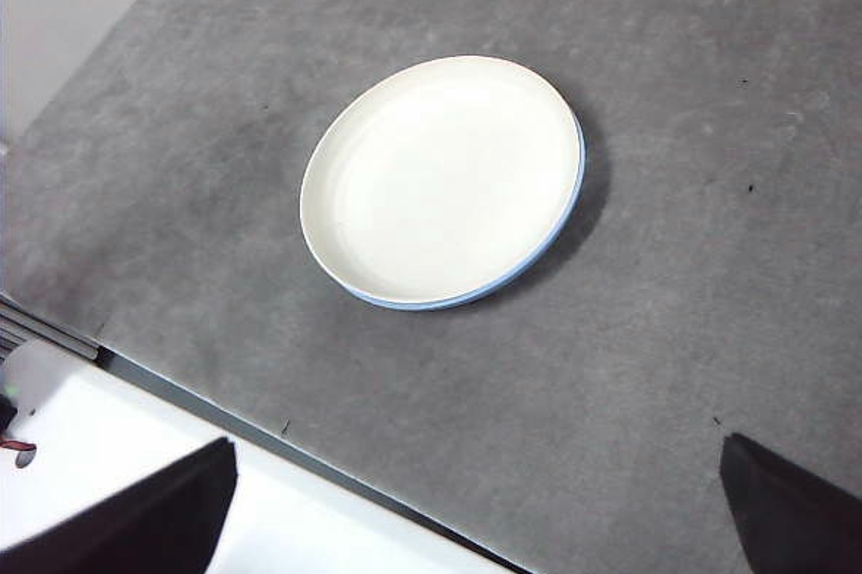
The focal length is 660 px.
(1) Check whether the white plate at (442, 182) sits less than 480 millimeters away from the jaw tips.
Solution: yep
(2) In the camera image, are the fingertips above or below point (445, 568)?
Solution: above
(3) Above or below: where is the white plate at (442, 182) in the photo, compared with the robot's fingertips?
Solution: above
